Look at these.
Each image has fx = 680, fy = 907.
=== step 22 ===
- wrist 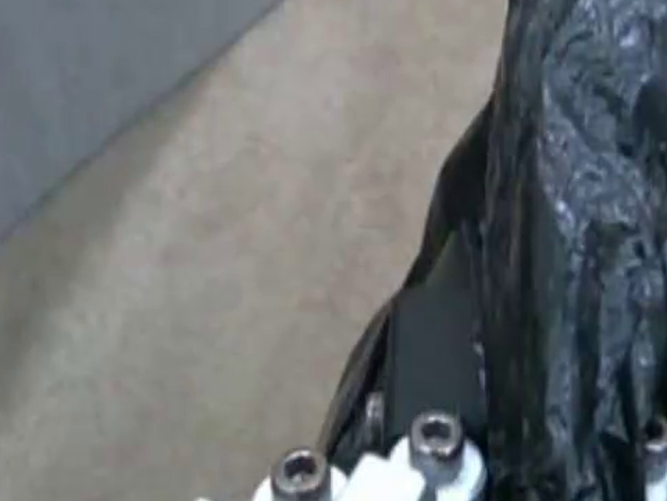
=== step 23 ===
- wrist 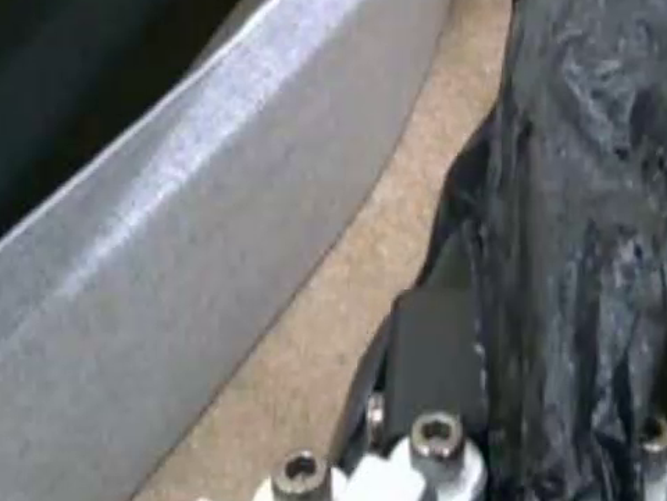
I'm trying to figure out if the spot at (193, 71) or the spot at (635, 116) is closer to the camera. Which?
The spot at (635, 116).
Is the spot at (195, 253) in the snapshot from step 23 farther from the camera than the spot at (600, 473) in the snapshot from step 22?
Yes.
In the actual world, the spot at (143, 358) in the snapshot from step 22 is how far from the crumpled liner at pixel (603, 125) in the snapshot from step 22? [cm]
46.0 centimeters.
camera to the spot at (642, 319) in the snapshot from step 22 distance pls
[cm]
9.3 centimeters.
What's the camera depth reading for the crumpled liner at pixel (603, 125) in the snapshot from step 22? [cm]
10.5 centimeters.
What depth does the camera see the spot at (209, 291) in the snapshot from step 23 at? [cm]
48.8 centimeters.
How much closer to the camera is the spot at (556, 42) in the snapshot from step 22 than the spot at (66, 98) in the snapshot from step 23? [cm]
28.0 centimeters.
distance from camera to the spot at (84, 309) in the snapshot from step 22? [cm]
54.0 centimeters.
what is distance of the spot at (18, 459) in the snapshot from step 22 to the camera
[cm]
48.4 centimeters.
